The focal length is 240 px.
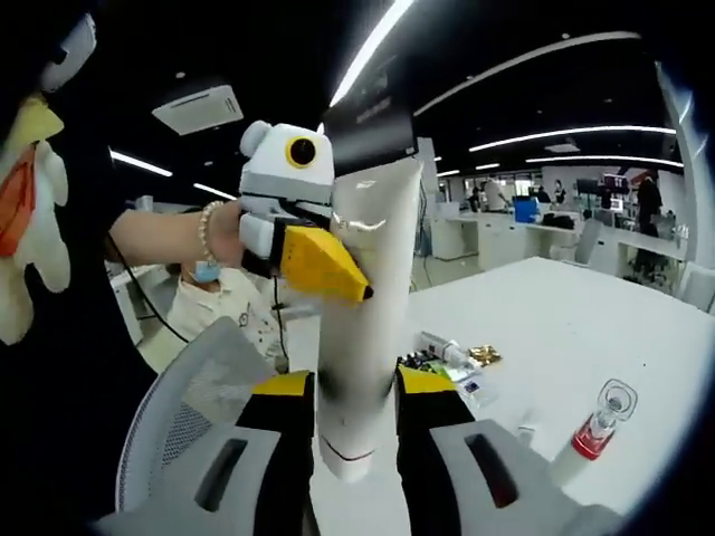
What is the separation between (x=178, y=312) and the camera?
594 mm

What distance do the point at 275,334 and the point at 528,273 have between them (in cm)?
103.4

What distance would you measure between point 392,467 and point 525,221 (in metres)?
2.873

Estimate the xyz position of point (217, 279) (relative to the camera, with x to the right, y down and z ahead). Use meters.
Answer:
(-0.493, 0.038, 0.752)

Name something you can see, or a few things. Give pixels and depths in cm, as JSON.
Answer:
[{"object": "white tube", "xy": [368, 305], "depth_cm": 9.3}]

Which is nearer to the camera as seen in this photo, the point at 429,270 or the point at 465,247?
the point at 429,270

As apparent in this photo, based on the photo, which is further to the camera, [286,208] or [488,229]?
[488,229]

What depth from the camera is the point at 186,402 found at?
183 millimetres

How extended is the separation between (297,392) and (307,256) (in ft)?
0.189

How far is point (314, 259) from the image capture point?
9.8cm

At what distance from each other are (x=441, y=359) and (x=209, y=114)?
323.7cm

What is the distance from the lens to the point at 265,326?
0.835 m

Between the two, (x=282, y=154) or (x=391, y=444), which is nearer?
(x=282, y=154)

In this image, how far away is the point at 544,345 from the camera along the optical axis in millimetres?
355

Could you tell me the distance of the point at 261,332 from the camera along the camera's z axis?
79.8cm

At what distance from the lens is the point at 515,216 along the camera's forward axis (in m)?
2.302

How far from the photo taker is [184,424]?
16.1 cm

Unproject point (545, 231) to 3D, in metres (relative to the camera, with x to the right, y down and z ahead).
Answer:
(2.232, -0.436, 2.069)
